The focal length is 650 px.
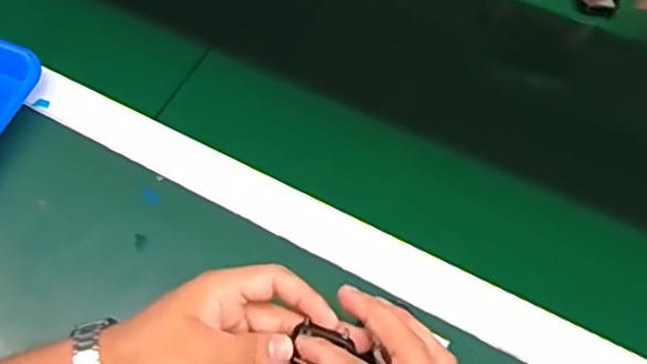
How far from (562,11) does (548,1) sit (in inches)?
0.61

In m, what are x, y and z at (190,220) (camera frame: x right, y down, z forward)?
(-0.102, 0.029, 0.486)

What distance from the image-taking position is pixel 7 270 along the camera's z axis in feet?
1.435

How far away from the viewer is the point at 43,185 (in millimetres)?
470

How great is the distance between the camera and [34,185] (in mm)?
467

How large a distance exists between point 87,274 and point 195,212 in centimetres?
9.2

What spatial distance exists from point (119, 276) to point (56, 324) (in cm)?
5.3

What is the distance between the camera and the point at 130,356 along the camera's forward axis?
365 mm

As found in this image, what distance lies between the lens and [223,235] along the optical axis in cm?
48.6

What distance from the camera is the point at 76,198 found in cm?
47.3

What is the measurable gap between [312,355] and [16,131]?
288mm

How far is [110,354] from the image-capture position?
0.370 meters

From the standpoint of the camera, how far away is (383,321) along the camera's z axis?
1.246 ft

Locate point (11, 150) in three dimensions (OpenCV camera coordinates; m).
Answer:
(-0.245, -0.023, 0.474)

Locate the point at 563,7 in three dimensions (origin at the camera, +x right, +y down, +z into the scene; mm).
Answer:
(228, -174, 673)

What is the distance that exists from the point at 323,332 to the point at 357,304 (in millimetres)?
25

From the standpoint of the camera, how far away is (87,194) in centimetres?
47.6
